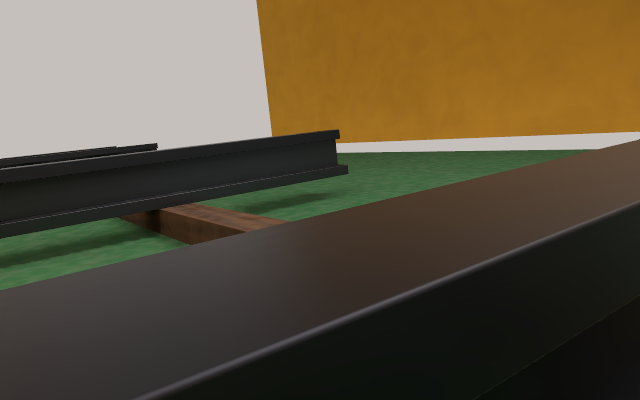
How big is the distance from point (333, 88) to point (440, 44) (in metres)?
1.839

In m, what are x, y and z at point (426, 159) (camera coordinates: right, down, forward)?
(0.703, -0.267, 3.308)

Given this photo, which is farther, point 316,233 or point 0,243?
point 0,243

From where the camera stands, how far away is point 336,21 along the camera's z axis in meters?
6.293

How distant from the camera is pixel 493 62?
15.135 feet

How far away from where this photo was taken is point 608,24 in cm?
377.6

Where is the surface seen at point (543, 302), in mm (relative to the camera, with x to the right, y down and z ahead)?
(72, 33, 162)

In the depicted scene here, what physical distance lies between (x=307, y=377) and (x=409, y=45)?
5635mm

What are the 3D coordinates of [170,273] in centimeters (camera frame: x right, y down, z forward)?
(-4.9, 2.4, 16.6)

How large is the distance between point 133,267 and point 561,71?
4.576 meters

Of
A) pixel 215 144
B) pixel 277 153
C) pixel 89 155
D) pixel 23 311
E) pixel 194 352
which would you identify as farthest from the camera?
pixel 89 155

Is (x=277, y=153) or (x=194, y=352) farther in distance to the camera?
(x=277, y=153)

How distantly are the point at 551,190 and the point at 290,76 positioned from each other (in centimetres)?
733.9

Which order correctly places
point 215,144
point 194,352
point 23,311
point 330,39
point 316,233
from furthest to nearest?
1. point 330,39
2. point 215,144
3. point 316,233
4. point 23,311
5. point 194,352

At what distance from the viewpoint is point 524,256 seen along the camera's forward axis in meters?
0.154

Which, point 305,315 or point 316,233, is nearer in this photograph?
point 305,315

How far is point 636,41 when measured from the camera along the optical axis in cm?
364.5

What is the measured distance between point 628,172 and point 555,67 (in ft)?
14.475

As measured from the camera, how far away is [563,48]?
4.077 m

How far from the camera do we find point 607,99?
12.708 ft

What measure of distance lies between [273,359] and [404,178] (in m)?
2.419

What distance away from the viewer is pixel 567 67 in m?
4.078

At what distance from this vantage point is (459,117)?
502.8cm
